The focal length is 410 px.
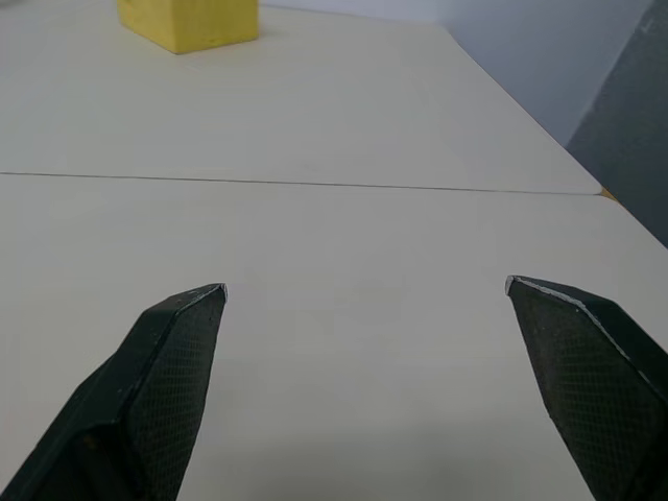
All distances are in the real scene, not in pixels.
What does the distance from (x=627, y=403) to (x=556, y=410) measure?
2.1 cm

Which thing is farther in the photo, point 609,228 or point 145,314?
point 609,228

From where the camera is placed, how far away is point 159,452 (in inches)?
2.56

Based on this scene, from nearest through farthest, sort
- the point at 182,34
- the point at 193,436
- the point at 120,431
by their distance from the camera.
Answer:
the point at 120,431, the point at 193,436, the point at 182,34

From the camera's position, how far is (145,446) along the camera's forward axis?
0.062 meters

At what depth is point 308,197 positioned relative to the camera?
0.241 metres

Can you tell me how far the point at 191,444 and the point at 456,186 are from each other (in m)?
0.240

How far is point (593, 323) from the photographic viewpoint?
0.227ft

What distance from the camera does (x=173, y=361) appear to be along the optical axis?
71mm

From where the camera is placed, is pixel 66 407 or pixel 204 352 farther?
pixel 204 352

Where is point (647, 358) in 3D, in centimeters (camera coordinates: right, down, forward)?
(4.8, 1.6, 6.1)

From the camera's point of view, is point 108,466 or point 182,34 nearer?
point 108,466

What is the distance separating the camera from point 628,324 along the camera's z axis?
68 millimetres

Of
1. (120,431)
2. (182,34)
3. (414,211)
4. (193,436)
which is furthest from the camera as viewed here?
(182,34)

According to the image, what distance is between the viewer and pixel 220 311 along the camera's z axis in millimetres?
100

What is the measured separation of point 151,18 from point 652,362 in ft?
1.452

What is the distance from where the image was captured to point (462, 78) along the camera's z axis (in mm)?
451

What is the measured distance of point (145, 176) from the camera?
23.8 centimetres

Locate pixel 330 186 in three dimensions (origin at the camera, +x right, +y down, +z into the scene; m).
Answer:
(0.001, -0.041, 0.254)

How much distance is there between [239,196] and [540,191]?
0.205 metres

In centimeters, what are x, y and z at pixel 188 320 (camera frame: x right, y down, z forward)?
(-2.7, 1.3, 7.8)

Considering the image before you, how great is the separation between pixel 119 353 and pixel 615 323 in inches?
3.23
